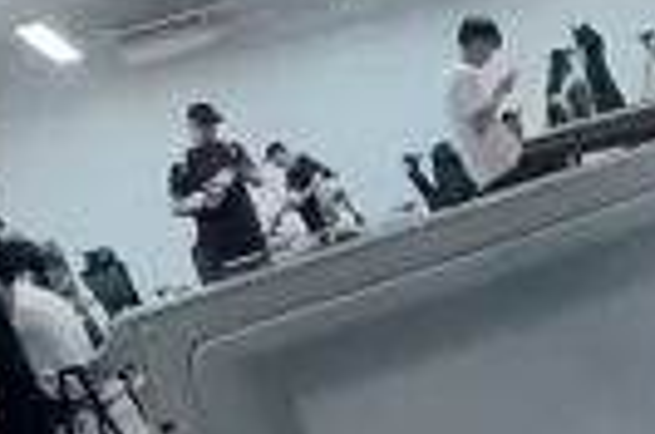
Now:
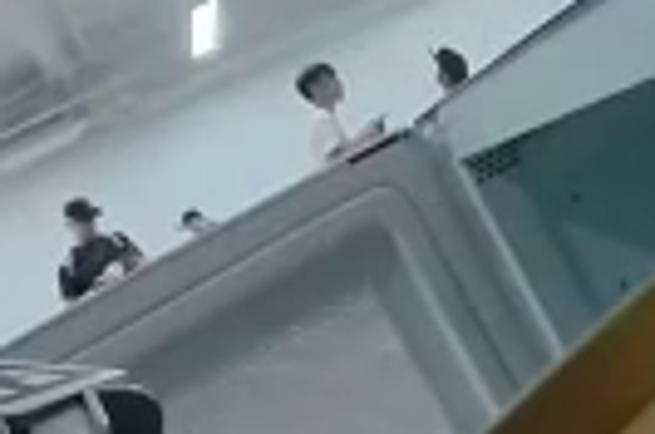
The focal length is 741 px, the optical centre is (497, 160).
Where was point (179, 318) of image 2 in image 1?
[474, 272]
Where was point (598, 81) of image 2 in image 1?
out of view
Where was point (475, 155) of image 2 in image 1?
out of view
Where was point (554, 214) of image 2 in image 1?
out of view
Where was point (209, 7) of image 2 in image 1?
out of view
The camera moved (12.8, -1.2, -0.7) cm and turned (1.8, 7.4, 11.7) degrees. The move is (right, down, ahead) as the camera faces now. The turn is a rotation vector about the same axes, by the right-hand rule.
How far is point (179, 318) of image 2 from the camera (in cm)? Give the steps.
Same point in image 1: (474, 272)
Lens distortion: too large to triangulate
Depth by eye: about 36.9 cm
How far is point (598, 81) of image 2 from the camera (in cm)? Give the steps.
Same point in image 1: out of view, so can't triangulate
Depth by eye: about 25.3 cm
